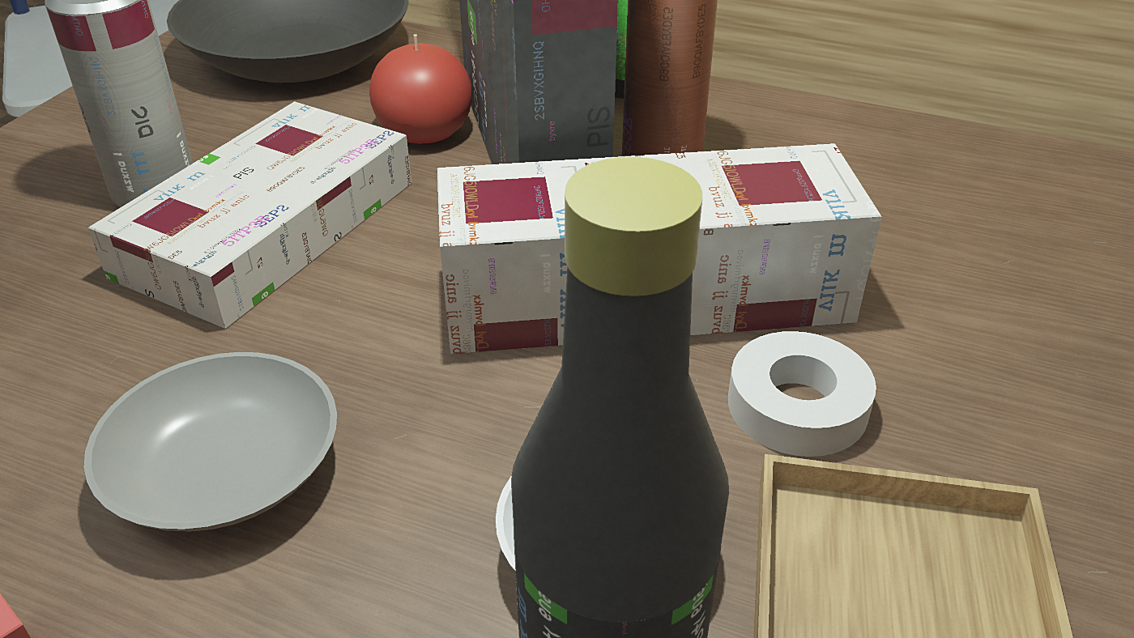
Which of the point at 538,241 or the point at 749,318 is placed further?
the point at 749,318

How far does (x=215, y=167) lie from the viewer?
0.60 metres

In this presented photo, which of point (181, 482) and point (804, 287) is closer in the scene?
point (181, 482)

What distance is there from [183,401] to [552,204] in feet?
0.67

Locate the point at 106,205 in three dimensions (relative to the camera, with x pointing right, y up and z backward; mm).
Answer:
(-290, 72, -637)

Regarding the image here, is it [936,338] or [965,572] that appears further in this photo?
[936,338]

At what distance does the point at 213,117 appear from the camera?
72.6 centimetres

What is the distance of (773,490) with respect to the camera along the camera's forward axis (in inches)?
17.80

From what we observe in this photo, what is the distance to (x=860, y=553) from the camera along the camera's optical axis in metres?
0.42

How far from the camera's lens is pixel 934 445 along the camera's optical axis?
1.565ft

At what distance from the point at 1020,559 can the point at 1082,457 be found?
7.9 cm

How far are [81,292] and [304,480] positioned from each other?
22.7 cm

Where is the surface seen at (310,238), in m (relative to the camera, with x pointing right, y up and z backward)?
(-0.148, 0.046, -0.582)

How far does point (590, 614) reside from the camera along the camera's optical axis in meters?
0.27

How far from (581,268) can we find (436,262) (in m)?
0.38

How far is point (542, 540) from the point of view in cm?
26.3

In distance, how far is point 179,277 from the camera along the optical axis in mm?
536
